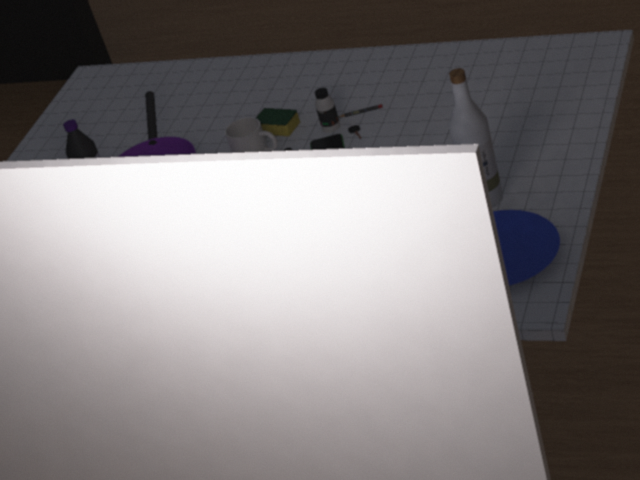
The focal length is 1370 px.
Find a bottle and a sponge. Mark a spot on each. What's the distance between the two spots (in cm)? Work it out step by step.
Bottle: pixel (326, 111), depth ≈ 306.9 cm
Sponge: pixel (279, 121), depth ≈ 312.4 cm
Gap across the image ≈ 10.8 cm
Depth gap = 312.4 - 306.9 = 5.5 cm
Total distance = sqrt(gap across the image^2 + depth gap^2) = sqrt(10.8^2 + 5.5^2) = 12.1 cm
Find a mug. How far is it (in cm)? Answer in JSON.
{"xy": [248, 136], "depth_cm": 302.9}
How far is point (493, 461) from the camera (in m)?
2.229
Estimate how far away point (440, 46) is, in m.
3.285
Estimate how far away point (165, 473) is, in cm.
251.1
